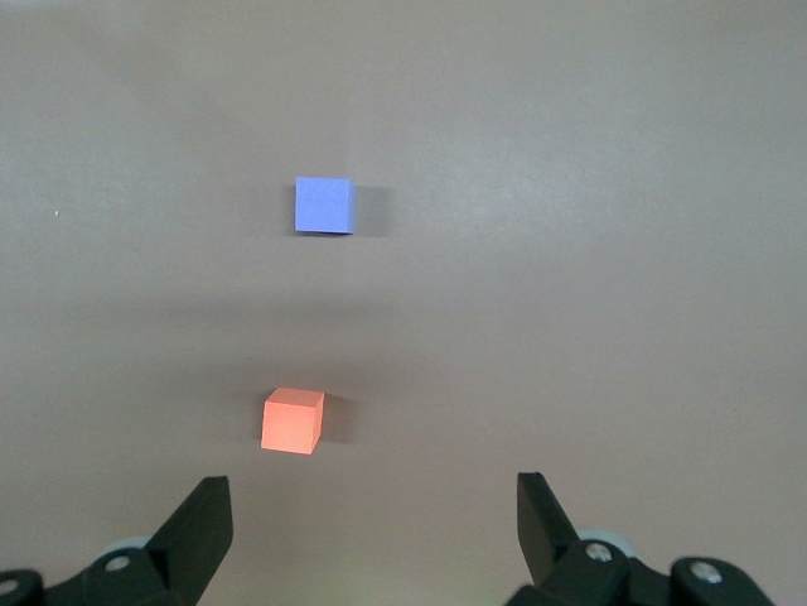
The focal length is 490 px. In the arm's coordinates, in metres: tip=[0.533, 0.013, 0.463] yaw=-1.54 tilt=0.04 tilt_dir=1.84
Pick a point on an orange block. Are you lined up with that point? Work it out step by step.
Orange block: at (293, 419)
Spot straight below the gripper: (409, 305)
Offset right in the image: about -0.139 m
Offset up in the image: about -0.129 m
Image right, in the arm's axes = (cos(yaw), sin(yaw)) = (cos(-1.54), sin(-1.54)) = (0.031, -1.000)
Image up, in the arm's axes = (-sin(yaw), cos(yaw)) = (1.000, 0.031)
Move = offset right * image right + offset up * image up = -0.139 * (0.031, -1.000) + (-0.129) * (1.000, 0.031) = (-0.133, 0.135) m
Target = tip + move = (0.533, 0.013) + (-0.133, 0.135) = (0.400, 0.148) m
Length of the move = sqrt((-0.133)^2 + 0.135^2) = 0.190 m
Lined up (within 0.02 m)? 0.190 >= 0.02, so no
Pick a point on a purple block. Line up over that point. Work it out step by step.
Purple block: at (324, 203)
Spot straight below the gripper: (409, 305)
Offset right in the image: about -0.092 m
Offset up in the image: about 0.124 m
Image right, in the arm's axes = (cos(yaw), sin(yaw)) = (cos(-1.54), sin(-1.54)) = (0.031, -1.000)
Image up, in the arm's axes = (-sin(yaw), cos(yaw)) = (1.000, 0.031)
Move = offset right * image right + offset up * image up = -0.092 * (0.031, -1.000) + 0.124 * (1.000, 0.031) = (0.121, 0.096) m
Target = tip + move = (0.533, 0.013) + (0.121, 0.096) = (0.654, 0.109) m
Length of the move = sqrt(0.121^2 + 0.096^2) = 0.154 m
Lined up before the move (within 0.02 m)? 0.154 >= 0.02, so no
